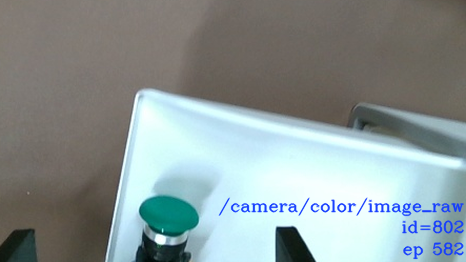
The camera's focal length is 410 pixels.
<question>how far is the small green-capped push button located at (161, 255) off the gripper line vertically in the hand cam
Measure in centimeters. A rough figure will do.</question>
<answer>5 cm down</answer>
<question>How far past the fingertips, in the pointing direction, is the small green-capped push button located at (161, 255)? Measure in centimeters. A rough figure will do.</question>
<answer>7 cm</answer>
